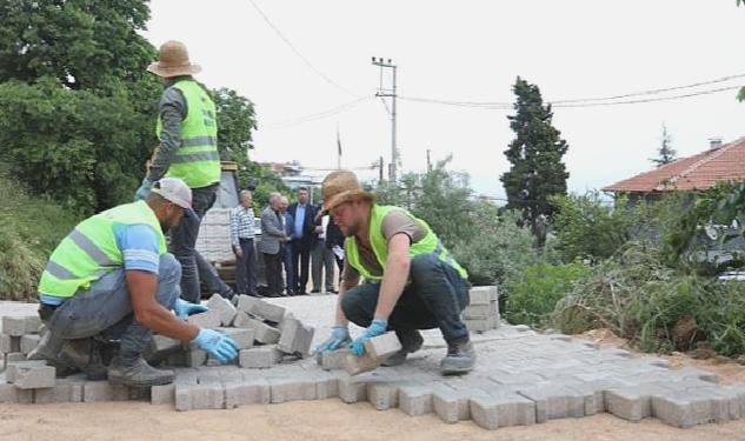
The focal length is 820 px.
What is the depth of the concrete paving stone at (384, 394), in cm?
383.4
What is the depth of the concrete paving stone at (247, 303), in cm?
504.7
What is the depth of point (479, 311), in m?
5.801
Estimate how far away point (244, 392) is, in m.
3.896
